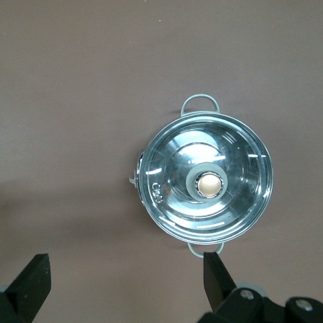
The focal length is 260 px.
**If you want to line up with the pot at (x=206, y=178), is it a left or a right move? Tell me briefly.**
To reach the pot at (x=206, y=178), the hand has to go right.

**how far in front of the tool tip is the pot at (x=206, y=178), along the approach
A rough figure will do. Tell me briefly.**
Along the tool axis, the pot at (x=206, y=178) sits beyond the tool tip by 0.25 meters.

